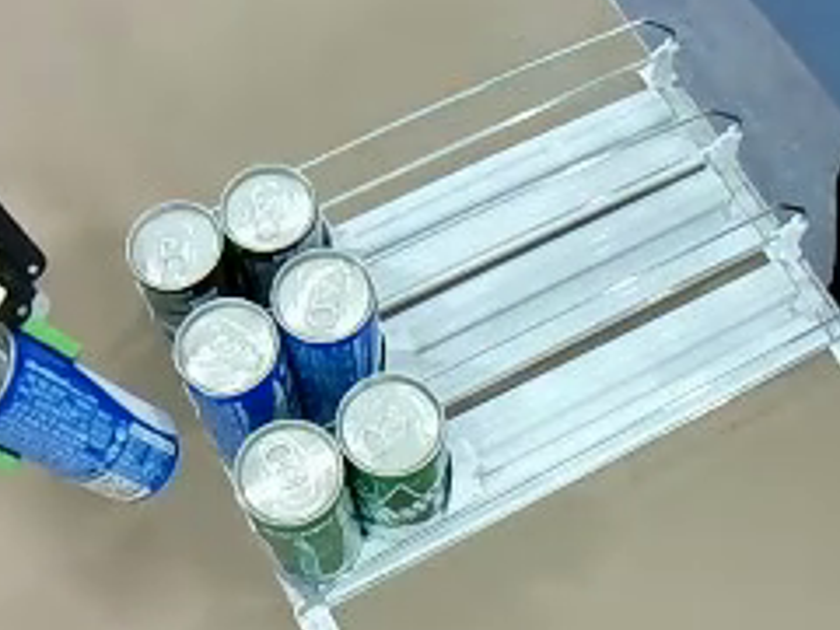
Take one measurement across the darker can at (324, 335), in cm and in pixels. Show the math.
True size ~ 4.6 cm
Edges: (285, 346), (376, 323)
Size in pixels = sqrt((376 - 285)**2 + (346 - 323)**2) = 94 px
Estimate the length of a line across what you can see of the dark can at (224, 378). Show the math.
True size ~ 4.8 cm
Edges: (190, 396), (278, 352)
Size in pixels = sqrt((278 - 190)**2 + (396 - 352)**2) = 98 px
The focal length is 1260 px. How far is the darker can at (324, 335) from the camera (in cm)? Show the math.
Distance from the camera = focal length * true size / size in pixels = 1260 * 4.6 / 94 = 61.7 cm
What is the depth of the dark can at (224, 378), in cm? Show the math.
Distance from the camera = focal length * true size / size in pixels = 1260 * 4.8 / 98 = 61.7 cm
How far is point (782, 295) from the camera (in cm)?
77.4
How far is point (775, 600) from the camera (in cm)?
70.5
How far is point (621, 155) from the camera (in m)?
0.811
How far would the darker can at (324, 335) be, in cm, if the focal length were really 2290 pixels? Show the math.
Distance from the camera = focal length * true size / size in pixels = 2290 * 4.6 / 94 = 112.1 cm
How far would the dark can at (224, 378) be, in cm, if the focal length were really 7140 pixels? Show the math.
Distance from the camera = focal length * true size / size in pixels = 7140 * 4.8 / 98 = 349.7 cm
